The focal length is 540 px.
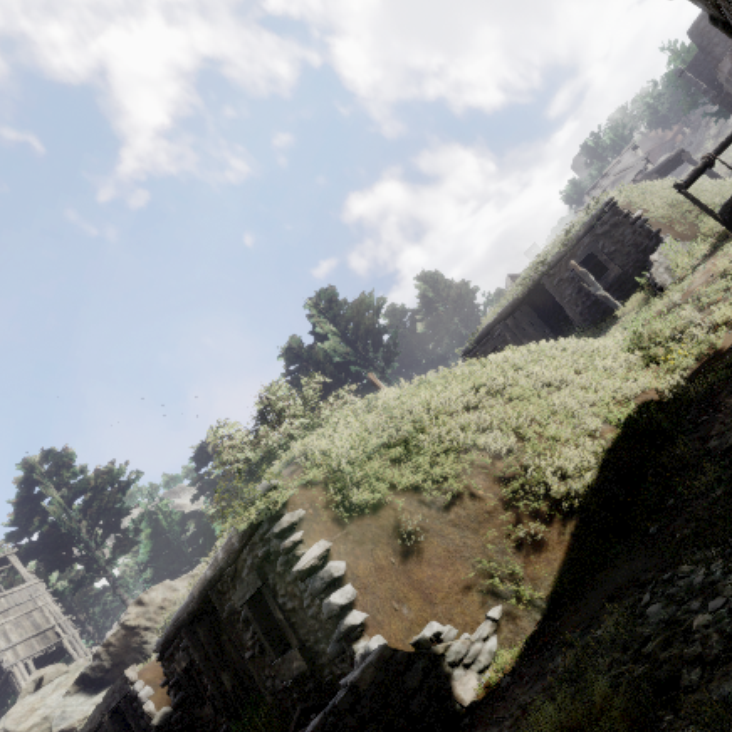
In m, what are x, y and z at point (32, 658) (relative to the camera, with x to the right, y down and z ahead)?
(-16.61, 14.82, 28.84)

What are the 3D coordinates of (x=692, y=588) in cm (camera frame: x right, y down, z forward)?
(247, 167, 381)

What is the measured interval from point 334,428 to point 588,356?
16.1 feet

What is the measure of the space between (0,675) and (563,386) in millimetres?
32292

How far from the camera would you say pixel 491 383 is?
8474 mm

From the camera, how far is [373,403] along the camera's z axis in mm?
8271

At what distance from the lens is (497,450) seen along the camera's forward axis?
6979mm

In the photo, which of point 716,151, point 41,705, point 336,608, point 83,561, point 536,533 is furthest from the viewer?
point 83,561

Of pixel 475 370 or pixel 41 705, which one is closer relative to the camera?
pixel 475 370

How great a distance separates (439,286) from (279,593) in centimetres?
5513

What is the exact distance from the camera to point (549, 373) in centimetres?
875

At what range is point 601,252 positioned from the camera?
54.6 ft

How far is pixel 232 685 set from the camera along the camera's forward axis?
10147 mm

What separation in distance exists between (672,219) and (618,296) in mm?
2775

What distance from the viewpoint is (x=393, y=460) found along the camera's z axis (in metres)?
7.02

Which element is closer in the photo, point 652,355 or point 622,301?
point 652,355

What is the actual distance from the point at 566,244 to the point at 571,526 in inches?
532

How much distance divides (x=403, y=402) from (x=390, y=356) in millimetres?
30459

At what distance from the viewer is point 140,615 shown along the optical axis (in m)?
22.0

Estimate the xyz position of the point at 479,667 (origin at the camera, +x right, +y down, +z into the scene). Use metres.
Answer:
(1.13, 2.94, 5.14)

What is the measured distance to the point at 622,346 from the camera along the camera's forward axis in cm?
1027

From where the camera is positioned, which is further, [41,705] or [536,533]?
[41,705]

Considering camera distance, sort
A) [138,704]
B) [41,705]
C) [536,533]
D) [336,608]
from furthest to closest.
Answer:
[41,705], [138,704], [536,533], [336,608]
